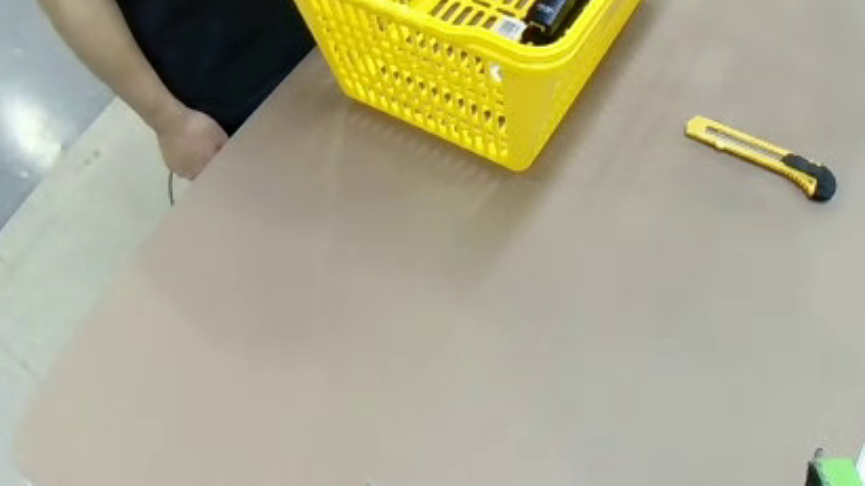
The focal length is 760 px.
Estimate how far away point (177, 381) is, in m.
0.537
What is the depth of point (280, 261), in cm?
59.0
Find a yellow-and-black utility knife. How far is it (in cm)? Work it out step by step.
Position in the image: (794, 167)
Edges: (692, 118), (835, 191)
Size in the image = √((835 - 692)² + (191 - 118)²) = 161 px
True size ≈ 14.4 cm
Depth = focal length × true size / size in the image = 760 × 14.4 / 161 = 68.0 cm
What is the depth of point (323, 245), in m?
0.599
